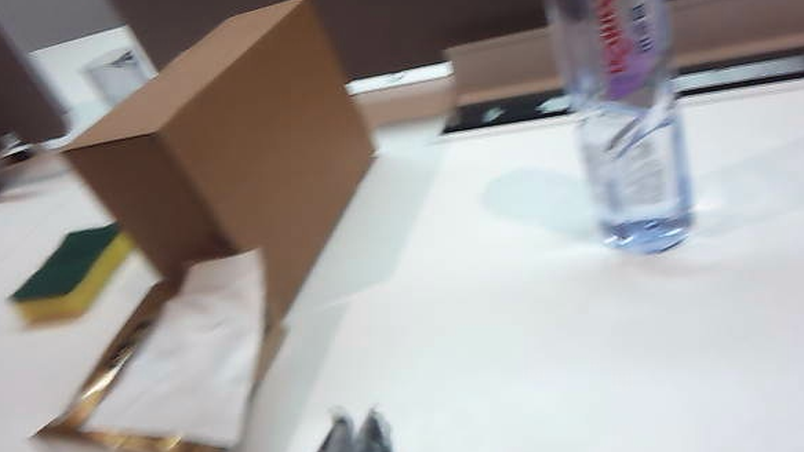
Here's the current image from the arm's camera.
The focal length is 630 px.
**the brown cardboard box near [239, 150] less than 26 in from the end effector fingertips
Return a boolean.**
true

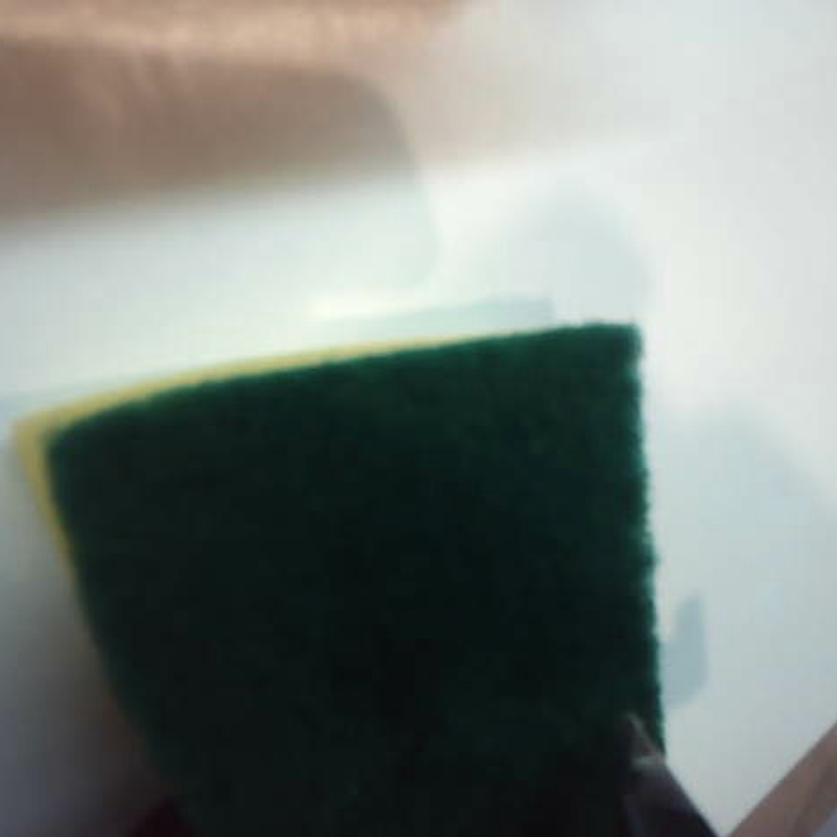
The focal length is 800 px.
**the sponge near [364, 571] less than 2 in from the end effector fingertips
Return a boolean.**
true

